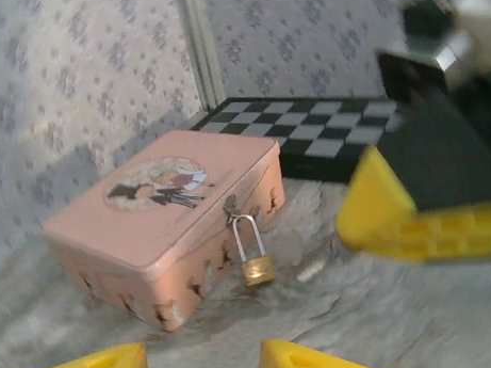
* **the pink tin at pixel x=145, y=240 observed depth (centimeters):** 39.1
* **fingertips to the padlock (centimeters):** 33.5
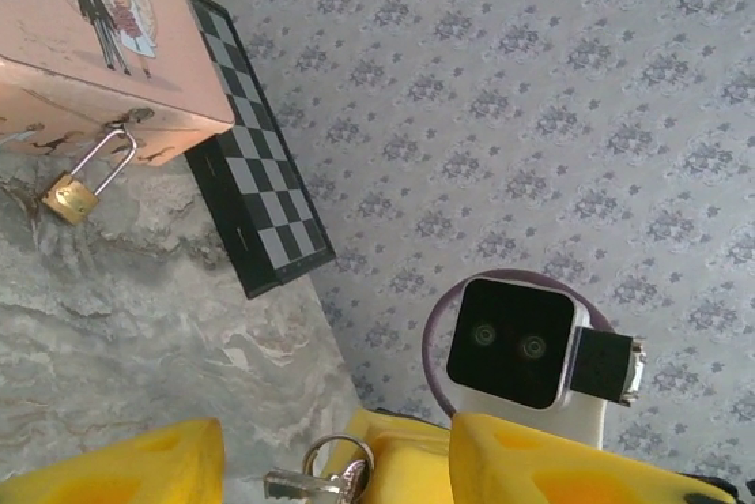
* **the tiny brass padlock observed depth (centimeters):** 34.9
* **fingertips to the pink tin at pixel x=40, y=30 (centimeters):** 29.0
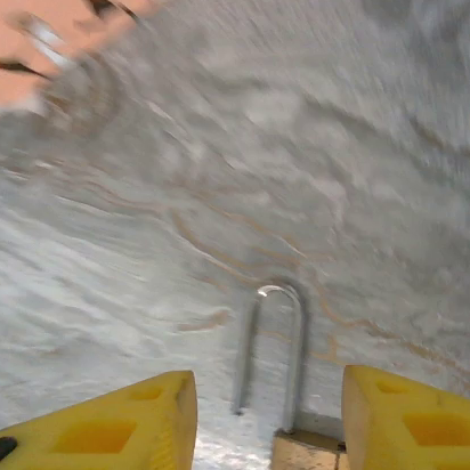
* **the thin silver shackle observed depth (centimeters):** 17.5
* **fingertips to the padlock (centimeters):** 7.7
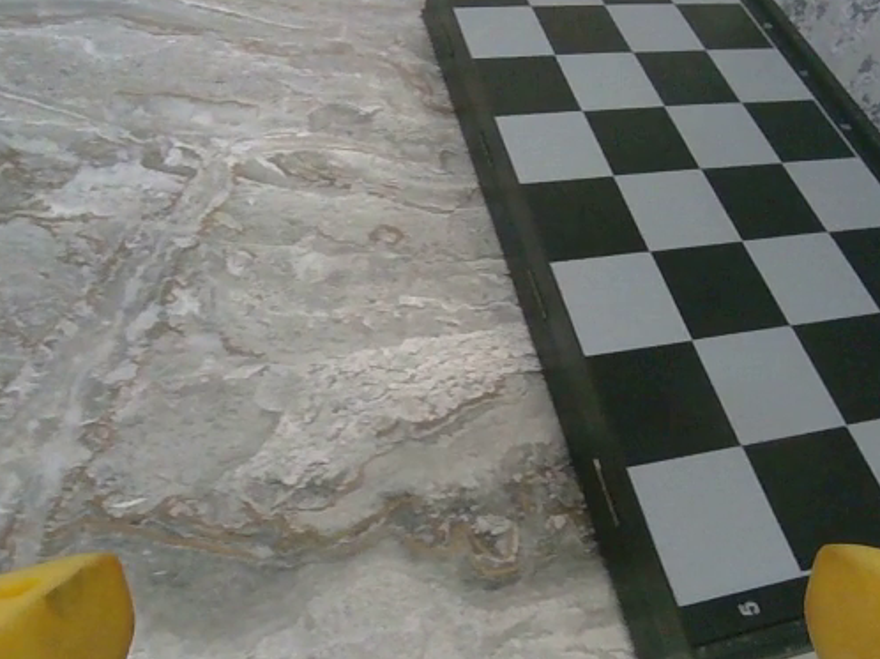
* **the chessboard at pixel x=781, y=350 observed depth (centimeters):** 23.9
